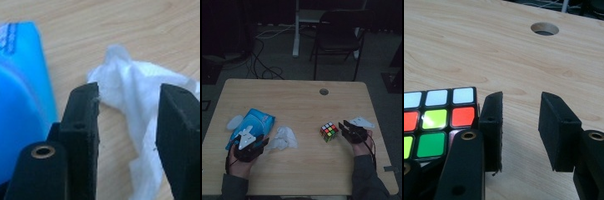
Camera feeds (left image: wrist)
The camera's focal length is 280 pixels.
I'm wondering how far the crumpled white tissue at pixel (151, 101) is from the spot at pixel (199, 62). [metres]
Roughly 0.107 m.

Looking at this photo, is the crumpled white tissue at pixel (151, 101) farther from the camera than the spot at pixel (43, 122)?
yes

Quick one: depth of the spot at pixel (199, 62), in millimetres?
Looks like 263 mm.

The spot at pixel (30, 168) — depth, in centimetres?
6.5 cm, roughly.

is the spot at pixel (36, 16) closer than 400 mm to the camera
yes

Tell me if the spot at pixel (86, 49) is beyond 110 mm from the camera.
yes

